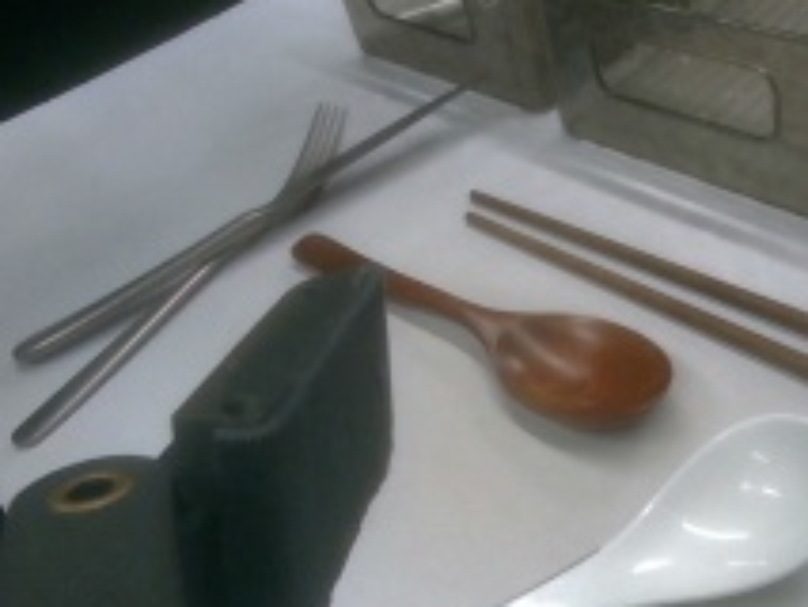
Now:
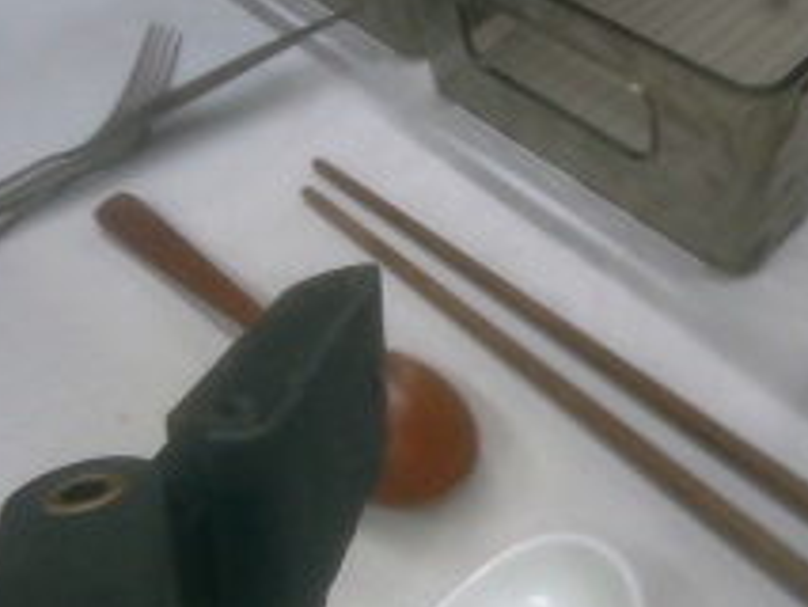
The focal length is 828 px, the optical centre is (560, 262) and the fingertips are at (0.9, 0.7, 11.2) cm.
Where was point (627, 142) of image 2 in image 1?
[752, 130]
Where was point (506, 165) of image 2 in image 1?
[636, 178]
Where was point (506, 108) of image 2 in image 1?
[634, 130]
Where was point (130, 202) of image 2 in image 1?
[319, 240]
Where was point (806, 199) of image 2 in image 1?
out of view
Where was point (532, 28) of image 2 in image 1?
[664, 49]
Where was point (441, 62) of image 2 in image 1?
[570, 105]
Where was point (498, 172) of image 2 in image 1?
[631, 184]
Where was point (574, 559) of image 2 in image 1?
[787, 430]
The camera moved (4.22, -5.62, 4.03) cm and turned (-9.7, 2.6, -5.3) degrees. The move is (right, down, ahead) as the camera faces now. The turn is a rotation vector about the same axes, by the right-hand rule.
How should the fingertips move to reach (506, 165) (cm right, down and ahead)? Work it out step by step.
Match in image 1: (636, 178)
Lens distortion: small
With the camera's turn undone = (636, 178) rotated by (9.7, -2.6, 5.3) degrees = (614, 39)
Disparity in y = 39 - 165 = -126 px
Pixels from centre = 39 - 262 = -223 px
Depth = (focal length × move down - pixels from centre × move ahead) / disparity = (828 × (-5.62) - (-223) × 4.03) / (-126) = (-4653.36 - (-898.69)) / (-126) = -3754.67 / (-126) = 29.8 cm
Right of the camera = (x - centre x) × depth / focal length = (506 - 560) × 29.8 / 828 = -1.9 cm
Down from the camera = (y - centre y) × depth / focal length = (165 - 262) × 29.8 / 828 = -3.5 cm
From the fingertips = (right, down, depth) - fingertips = (-1.9, -3.5, 29.8) - (0.9, 0.7, 11.2) = (-2.8, -4.2, 18.6) cm
Between the fingers? no
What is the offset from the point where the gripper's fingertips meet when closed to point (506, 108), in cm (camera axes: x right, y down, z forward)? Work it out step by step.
Match in image 1: (634, 130)
Lens distortion: small
With the camera's turn undone = (634, 130) rotated by (9.7, -2.6, 5.3) degrees = (618, -12)
Disparity in y = -12 - 108 = -120 px
Pixels from centre = -12 - 262 = -274 px
Depth = (focal length × move down - pixels from centre × move ahead) / disparity = (828 × (-5.62) - (-274) × 4.03) / (-120) = (-4653.36 - (-1104.22)) / (-120) = -3549.14 / (-120) = 29.6 cm
Right of the camera = (x - centre x) × depth / focal length = (506 - 560) × 29.6 / 828 = -1.9 cm
Down from the camera = (y - centre y) × depth / focal length = (108 - 262) × 29.6 / 828 = -5.5 cm
From the fingertips = (right, down, depth) - fingertips = (-1.9, -5.5, 29.6) - (0.9, 0.7, 11.2) = (-2.8, -6.2, 18.4) cm
Between the fingers? no
